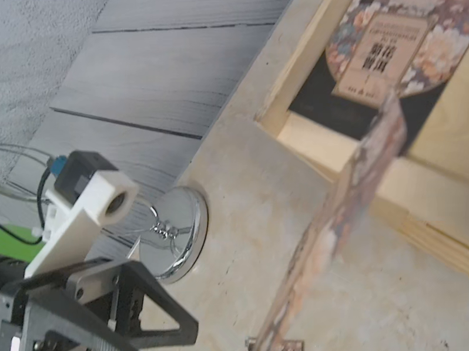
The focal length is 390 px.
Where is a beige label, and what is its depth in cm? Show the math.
Pixel: (388, 44)
Opposite edges: (358, 102), (403, 16)
Apparent size = √((403 - 358)² + (102 - 16)²) = 97 px
Actual size ≈ 4.9 cm
Depth = focal length × actual size / apparent size = 390 × 4.9 / 97 = 19.7 cm
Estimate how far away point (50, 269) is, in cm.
27.1
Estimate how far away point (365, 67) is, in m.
0.215
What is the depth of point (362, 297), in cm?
39.6
